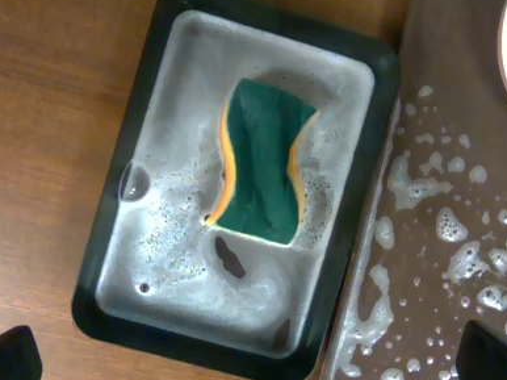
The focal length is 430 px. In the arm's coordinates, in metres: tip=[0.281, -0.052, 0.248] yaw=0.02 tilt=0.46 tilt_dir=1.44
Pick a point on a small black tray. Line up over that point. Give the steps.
Small black tray: pixel (113, 242)
Where the gripper would land: (227, 237)
Gap right in the picture ~ -0.090 m
Gap up in the picture ~ -0.005 m
Picture right, in the arm's axes = (cos(yaw), sin(yaw)) = (cos(0.02), sin(0.02)) = (1.000, 0.020)
Picture up, in the arm's axes = (-sin(yaw), cos(yaw)) = (-0.020, 1.000)
Move = gap right * picture right + gap up * picture up = -0.090 * (1.000, 0.020) + (-0.005) * (-0.020, 1.000) = (-0.090, -0.007) m
New position = tip + move = (0.281, -0.052) + (-0.090, -0.007) = (0.191, -0.059) m
Length of the move = sqrt((-0.090)**2 + (-0.007)**2) = 0.090 m
Lined up already (within 0.02 m)? 0.090 >= 0.02, so no
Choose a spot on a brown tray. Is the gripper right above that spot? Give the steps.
Brown tray: pixel (422, 262)
Where the gripper would land: (227, 237)
Gap right in the picture ~ 0.167 m
Gap up in the picture ~ -0.021 m
Picture right, in the arm's axes = (cos(yaw), sin(yaw)) = (cos(0.02), sin(0.02)) = (1.000, 0.020)
Picture up, in the arm's axes = (-sin(yaw), cos(yaw)) = (-0.020, 1.000)
Move = gap right * picture right + gap up * picture up = 0.167 * (1.000, 0.020) + (-0.021) * (-0.020, 1.000) = (0.167, -0.018) m
New position = tip + move = (0.281, -0.052) + (0.167, -0.018) = (0.448, -0.070) m
Length of the move = sqrt(0.167**2 + (-0.018)**2) = 0.168 m
Lined up (within 0.02 m)? 0.168 >= 0.02, so no
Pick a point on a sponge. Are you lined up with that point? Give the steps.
Sponge: pixel (264, 163)
Where the gripper would land: (227, 237)
Gap right in the picture ~ 0.027 m
Gap up in the picture ~ 0.057 m
Picture right, in the arm's axes = (cos(yaw), sin(yaw)) = (cos(0.02), sin(0.02)) = (1.000, 0.020)
Picture up, in the arm's axes = (-sin(yaw), cos(yaw)) = (-0.020, 1.000)
Move = gap right * picture right + gap up * picture up = 0.027 * (1.000, 0.020) + 0.057 * (-0.020, 1.000) = (0.026, 0.058) m
New position = tip + move = (0.281, -0.052) + (0.026, 0.058) = (0.307, 0.006) m
Length of the move = sqrt(0.026**2 + 0.058**2) = 0.064 m
Lined up (within 0.02 m)? 0.064 >= 0.02, so no
